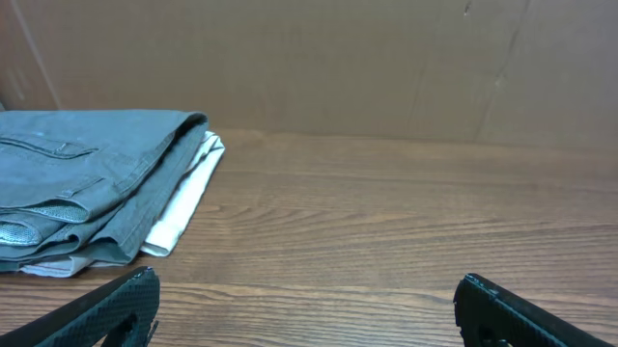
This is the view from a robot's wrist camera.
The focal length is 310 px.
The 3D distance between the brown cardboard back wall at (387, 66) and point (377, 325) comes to 436 millimeters.
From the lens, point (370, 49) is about 536 millimeters away.
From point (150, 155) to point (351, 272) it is 254 millimeters.
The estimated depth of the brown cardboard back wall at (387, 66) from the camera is 554 millimeters.
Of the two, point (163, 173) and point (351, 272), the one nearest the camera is point (351, 272).
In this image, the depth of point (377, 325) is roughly 271 millimeters.
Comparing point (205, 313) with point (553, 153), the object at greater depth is point (553, 153).
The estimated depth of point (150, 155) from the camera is 351 millimeters.
